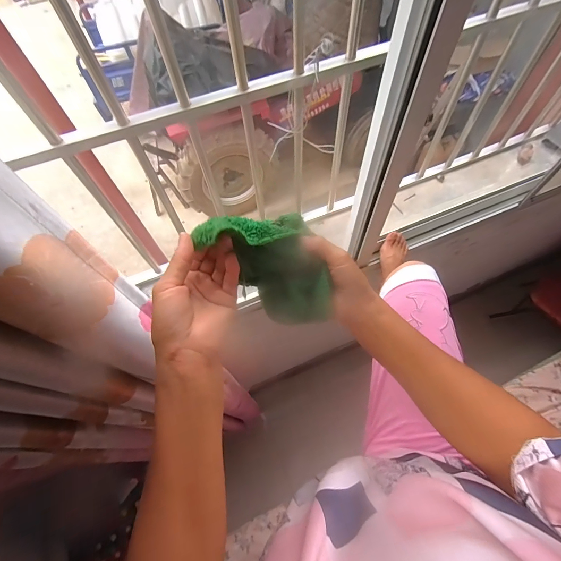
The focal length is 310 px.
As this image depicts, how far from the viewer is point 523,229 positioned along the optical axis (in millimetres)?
1716

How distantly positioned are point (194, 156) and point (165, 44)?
7.642 ft

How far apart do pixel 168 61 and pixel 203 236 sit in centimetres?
42.8

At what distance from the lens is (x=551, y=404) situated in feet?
4.209

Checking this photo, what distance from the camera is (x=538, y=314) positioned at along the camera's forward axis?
176.7 cm

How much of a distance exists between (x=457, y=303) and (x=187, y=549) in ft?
7.328

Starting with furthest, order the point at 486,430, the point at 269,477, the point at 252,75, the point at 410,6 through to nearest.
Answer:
1. the point at 252,75
2. the point at 269,477
3. the point at 410,6
4. the point at 486,430

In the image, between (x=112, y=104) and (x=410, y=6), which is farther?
(x=112, y=104)

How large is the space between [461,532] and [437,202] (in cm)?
112.6

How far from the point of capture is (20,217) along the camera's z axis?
0.833 ft

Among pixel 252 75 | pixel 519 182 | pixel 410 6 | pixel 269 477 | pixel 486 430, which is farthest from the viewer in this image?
pixel 252 75

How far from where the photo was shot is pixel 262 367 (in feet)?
5.619

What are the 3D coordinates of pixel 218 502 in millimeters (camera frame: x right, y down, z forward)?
(-53, 190, 262)

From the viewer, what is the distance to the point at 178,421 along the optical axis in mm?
247

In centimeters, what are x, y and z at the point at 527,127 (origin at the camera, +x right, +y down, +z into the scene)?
(91.4, -56.6, 113.6)

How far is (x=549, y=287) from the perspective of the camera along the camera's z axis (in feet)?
5.652

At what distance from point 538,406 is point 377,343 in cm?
143.8

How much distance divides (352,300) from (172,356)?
0.650 ft

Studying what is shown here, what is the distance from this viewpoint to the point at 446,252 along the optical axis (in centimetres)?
195.5

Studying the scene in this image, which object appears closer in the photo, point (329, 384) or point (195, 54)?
point (329, 384)

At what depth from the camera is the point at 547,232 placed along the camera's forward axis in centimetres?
165.8

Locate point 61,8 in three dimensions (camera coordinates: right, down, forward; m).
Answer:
(-0.300, -0.372, 0.421)

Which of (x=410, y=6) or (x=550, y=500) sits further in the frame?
(x=410, y=6)
